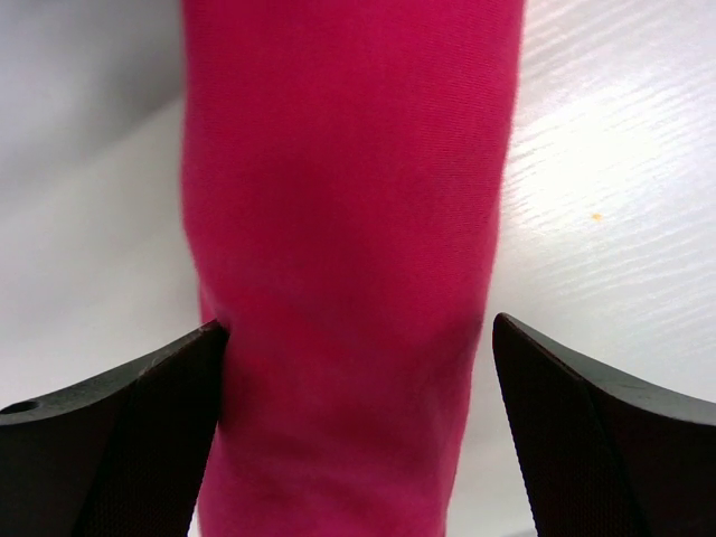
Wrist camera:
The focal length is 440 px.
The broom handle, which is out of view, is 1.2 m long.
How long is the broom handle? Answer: The broom handle is 1.2 m long.
Next: the spot at pixel (156, 347) or the spot at pixel (628, 67), which is closer to the camera? Answer: the spot at pixel (628, 67)
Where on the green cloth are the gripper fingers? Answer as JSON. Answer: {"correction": "the cloth is pinkish red, not green", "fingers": "on its left and right sides"}
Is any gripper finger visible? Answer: Yes, two are.
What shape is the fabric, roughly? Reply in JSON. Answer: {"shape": "long strip"}
